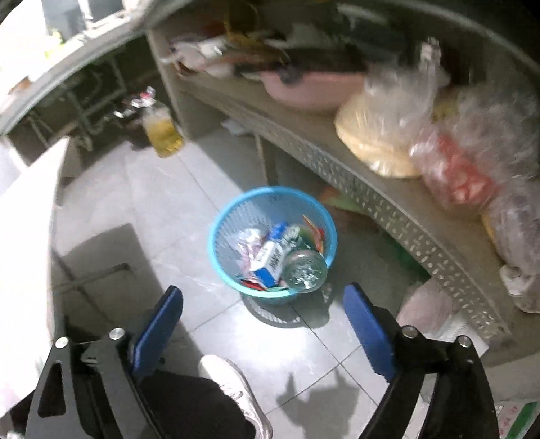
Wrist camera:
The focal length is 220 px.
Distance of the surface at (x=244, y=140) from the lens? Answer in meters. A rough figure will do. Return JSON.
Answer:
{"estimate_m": 1.01}
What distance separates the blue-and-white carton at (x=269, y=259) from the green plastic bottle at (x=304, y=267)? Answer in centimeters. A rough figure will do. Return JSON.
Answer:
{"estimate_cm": 10}
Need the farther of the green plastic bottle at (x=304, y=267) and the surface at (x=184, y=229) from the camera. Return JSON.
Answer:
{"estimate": "surface at (x=184, y=229)"}
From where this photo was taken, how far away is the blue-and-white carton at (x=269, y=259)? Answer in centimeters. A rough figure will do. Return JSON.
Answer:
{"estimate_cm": 41}
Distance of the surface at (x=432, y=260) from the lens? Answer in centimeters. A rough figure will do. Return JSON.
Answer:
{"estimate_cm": 23}
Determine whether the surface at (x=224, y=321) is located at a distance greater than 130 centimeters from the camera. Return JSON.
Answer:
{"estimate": false}
